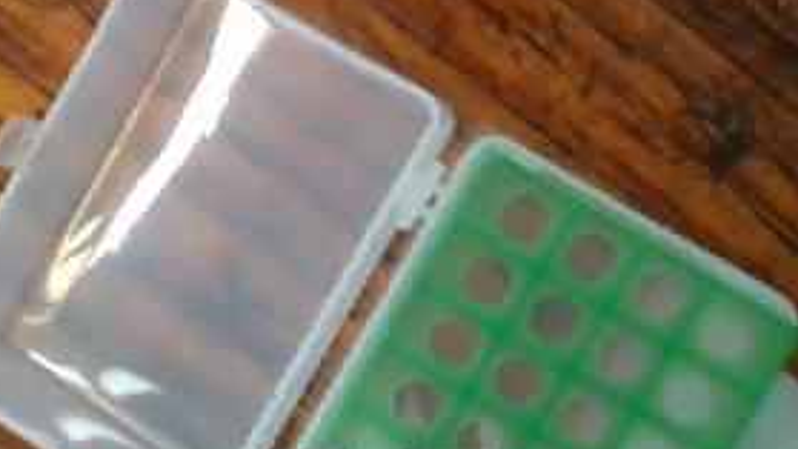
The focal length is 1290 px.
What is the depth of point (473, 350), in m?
0.298
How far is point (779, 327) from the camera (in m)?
0.298
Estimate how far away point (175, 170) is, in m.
0.428
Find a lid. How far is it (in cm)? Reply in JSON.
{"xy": [227, 158], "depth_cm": 42.6}
